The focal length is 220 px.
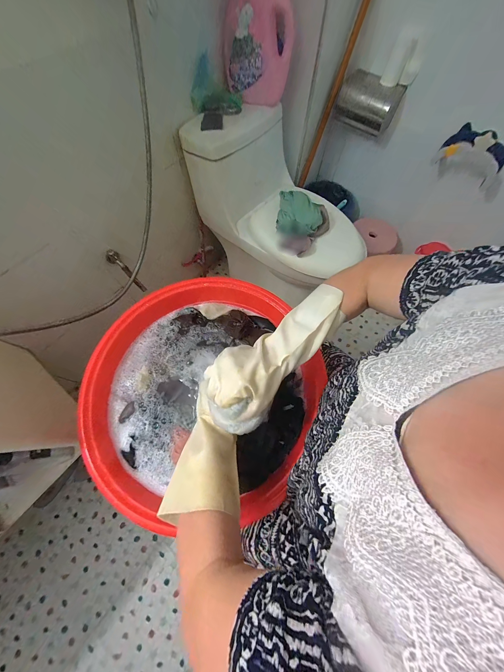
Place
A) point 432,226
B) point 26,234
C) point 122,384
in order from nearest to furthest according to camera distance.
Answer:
point 122,384, point 26,234, point 432,226

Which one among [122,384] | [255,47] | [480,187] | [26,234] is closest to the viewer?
[122,384]

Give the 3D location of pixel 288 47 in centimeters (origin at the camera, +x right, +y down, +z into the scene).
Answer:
(10.3, -82.8, 63.7)

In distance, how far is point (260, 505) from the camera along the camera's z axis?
15.93 inches

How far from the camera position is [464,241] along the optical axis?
1053 mm

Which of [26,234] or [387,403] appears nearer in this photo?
[387,403]

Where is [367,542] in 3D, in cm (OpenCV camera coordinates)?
(7.6, 13.6, 14.9)

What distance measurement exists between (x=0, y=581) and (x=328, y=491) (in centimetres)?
133.5

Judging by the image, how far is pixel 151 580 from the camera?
81.3 cm

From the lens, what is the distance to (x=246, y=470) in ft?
1.501

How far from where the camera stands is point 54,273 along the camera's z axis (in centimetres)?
82.6

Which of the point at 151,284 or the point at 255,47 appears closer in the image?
the point at 255,47

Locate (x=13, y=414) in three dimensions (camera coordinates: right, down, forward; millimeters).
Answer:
(-532, 175, 501)

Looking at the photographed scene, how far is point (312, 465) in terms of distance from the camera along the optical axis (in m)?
0.266

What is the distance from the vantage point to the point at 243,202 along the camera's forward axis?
0.900m

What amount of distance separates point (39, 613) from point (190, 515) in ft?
3.601

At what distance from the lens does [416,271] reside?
0.278m

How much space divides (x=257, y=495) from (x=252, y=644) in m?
0.299

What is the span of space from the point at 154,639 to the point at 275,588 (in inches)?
41.38

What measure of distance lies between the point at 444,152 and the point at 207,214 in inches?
37.34

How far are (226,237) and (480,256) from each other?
89.8cm

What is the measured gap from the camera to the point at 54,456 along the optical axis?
0.610 metres
